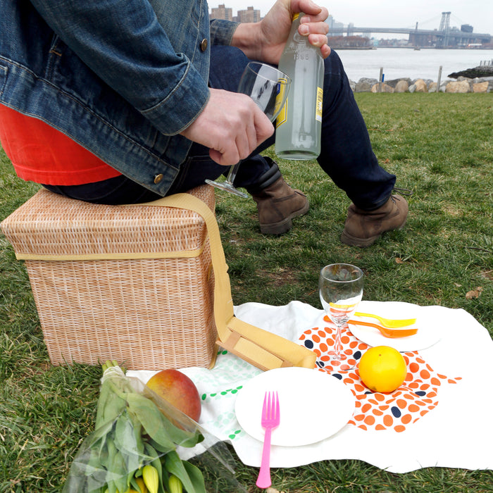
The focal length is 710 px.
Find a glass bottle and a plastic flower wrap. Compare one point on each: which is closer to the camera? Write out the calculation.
Glass bottle: pixel (301, 98), depth ≈ 121.5 cm
Plastic flower wrap: pixel (146, 445), depth ≈ 88.5 cm
Comparison: 88.5 < 121.5
Answer: plastic flower wrap
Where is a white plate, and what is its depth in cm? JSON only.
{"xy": [298, 405], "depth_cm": 104.2}
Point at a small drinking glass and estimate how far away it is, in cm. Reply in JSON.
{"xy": [341, 304], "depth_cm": 108.8}
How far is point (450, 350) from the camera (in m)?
1.178
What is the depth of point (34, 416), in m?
1.058
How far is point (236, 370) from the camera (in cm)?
117.2
